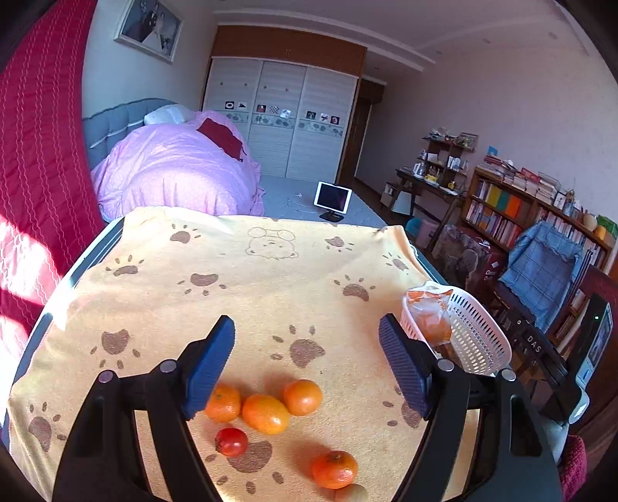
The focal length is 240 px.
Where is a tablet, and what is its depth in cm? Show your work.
Position in the image: (333, 196)
Edge pixels: (315, 194), (349, 203)
Size in pixels = sqrt((349 - 315)^2 + (203 - 194)^2) = 35 px
Actual size: about 24.0 cm
Distance from the camera = focal length * actual size / size in pixels = 240 * 24.0 / 35 = 164.6 cm
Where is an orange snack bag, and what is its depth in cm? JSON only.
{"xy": [433, 319], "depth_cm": 26.5}
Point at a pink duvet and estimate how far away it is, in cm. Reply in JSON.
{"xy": [174, 174], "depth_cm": 86.8}
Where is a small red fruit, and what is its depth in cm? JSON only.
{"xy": [231, 441], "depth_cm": 14.7}
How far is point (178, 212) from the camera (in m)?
0.462
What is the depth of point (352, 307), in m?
0.352
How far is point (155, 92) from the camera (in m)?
1.544
